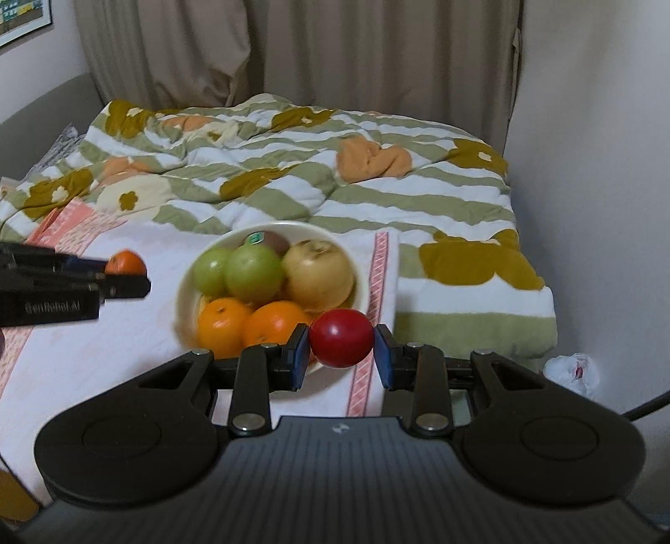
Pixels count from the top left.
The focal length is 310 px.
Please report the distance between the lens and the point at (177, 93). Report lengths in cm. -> 122.3cm
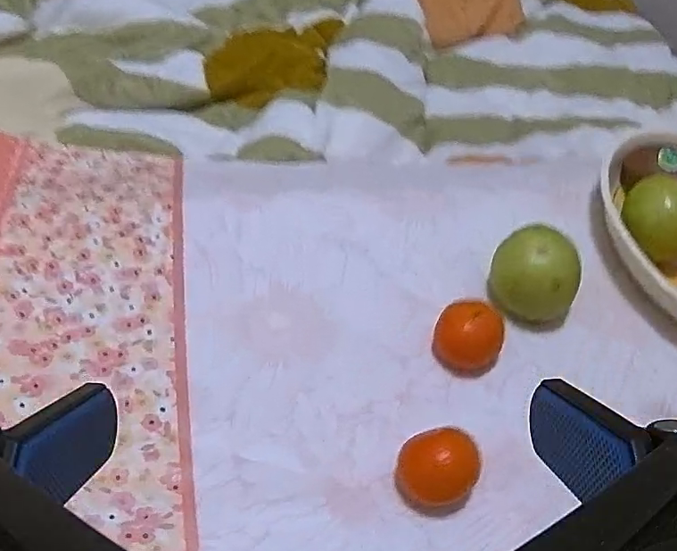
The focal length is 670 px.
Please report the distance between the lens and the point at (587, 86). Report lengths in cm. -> 88.2cm
